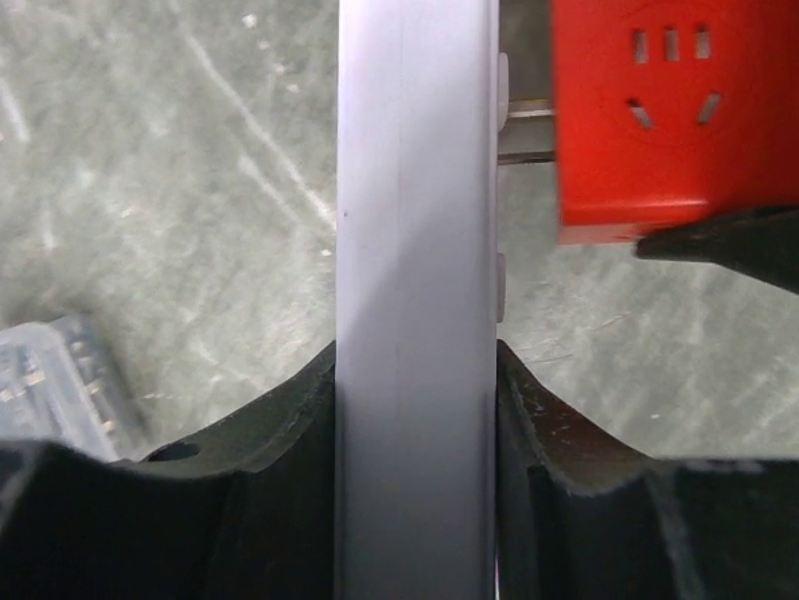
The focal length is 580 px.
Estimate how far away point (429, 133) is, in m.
0.11
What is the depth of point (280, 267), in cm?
24.5
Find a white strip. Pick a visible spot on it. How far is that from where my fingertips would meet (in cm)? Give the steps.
Where the fingertips would meet: pixel (427, 349), depth ≈ 14.9 cm
White strip: pixel (416, 374), depth ≈ 10.5 cm
Forward = object depth − fingertip depth = 10.5 − 14.9 = -4.4 cm
Right of the fingertips ≈ 0.0 cm
Down from the fingertips ≈ 0.0 cm
Straight-line distance = √(forward² + right² + down²) = √((-4.4)² + 0.0² + 0.0²) = 4.4 cm
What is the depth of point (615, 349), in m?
0.26
